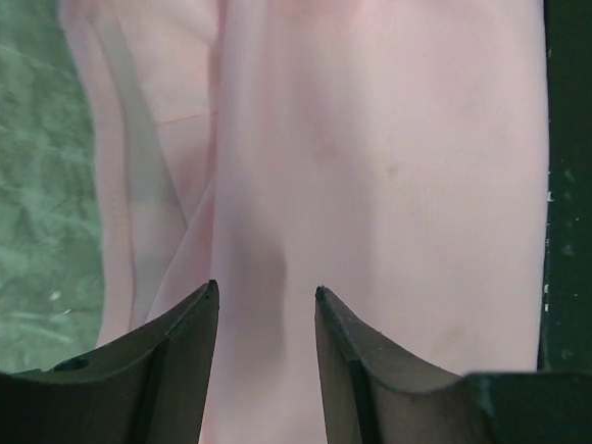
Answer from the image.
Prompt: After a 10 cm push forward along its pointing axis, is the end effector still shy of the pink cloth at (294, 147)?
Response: No

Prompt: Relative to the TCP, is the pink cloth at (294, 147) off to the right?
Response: Yes

